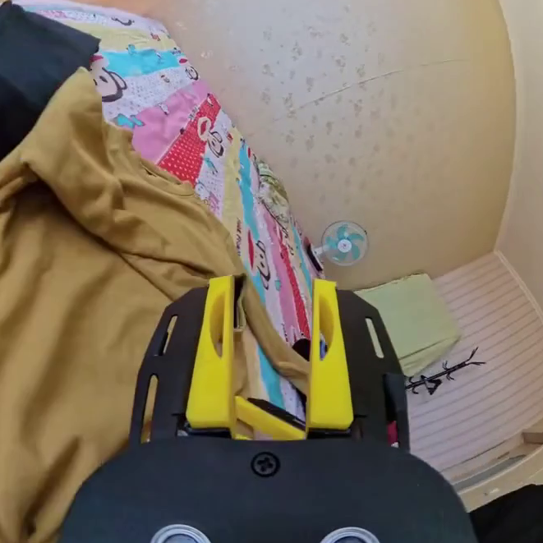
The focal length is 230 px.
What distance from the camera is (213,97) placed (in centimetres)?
121.3

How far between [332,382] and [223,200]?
722mm

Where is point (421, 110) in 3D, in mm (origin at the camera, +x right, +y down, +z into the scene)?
(1117, -1224, 1281)

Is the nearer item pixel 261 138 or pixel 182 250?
pixel 182 250

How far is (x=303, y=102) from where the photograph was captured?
1297mm

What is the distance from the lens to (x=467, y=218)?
198.8 centimetres

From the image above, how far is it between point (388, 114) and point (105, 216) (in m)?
1.851

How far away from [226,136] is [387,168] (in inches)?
51.03

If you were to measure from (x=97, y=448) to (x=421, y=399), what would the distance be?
3.053 m

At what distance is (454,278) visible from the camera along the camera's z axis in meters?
2.508

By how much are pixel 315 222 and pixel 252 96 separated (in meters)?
1.122

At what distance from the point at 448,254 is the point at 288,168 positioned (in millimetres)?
2228

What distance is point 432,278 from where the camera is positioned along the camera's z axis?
8.623ft

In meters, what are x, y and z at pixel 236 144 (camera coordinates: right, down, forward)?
(-0.200, -0.738, 1.232)

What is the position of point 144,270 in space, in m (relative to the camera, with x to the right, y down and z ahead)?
(-0.184, -0.002, 0.307)

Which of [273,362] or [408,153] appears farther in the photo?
[408,153]

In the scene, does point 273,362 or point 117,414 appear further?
point 273,362

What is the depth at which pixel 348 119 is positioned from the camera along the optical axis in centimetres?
138.2

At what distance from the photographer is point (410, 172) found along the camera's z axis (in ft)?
5.461

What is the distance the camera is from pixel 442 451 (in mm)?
1679

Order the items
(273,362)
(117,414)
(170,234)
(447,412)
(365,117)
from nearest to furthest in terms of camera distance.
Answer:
(117,414) < (170,234) < (273,362) < (365,117) < (447,412)

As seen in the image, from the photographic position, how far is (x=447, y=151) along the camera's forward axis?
1.499 metres

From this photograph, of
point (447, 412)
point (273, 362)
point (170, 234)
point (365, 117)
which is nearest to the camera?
point (170, 234)
